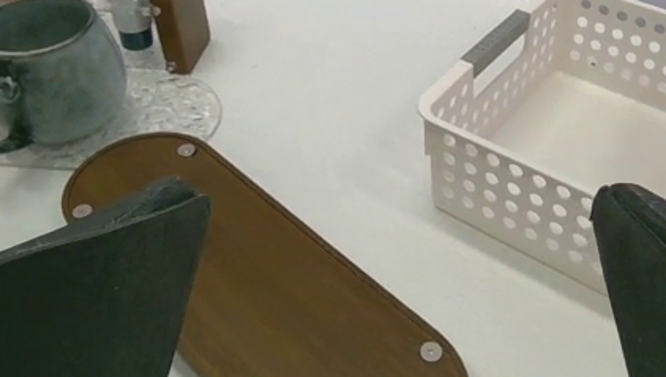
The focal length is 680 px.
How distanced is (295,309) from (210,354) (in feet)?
0.158

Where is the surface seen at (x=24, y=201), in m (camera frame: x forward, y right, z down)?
(0.490, -0.208, 0.007)

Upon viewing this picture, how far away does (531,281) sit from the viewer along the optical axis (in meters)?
0.411

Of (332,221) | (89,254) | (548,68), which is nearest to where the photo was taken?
(89,254)

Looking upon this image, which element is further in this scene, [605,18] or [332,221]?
[605,18]

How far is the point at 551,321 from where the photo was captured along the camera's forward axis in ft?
1.283

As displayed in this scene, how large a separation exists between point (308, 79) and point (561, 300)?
11.04 inches

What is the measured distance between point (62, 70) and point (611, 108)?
15.83 inches

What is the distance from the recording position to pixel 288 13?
2.129 ft

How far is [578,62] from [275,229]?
28.9 centimetres

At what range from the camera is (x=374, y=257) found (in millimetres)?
433

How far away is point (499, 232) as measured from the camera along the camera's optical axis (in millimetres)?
427

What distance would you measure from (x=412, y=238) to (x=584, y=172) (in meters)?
0.135

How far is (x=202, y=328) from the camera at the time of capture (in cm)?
37.8

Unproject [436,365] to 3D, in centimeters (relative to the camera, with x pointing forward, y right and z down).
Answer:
(34.9, 5.3, 8.8)

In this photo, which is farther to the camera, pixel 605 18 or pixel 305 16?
pixel 305 16

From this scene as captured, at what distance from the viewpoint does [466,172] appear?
0.409m

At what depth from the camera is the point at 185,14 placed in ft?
1.837

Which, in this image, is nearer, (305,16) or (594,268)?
(594,268)

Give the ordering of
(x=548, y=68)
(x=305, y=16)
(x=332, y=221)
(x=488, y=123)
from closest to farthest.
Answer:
(x=332, y=221) → (x=488, y=123) → (x=548, y=68) → (x=305, y=16)

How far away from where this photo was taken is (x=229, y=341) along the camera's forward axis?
1.217 feet

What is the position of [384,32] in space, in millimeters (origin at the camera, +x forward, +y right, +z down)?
(616, 48, -144)
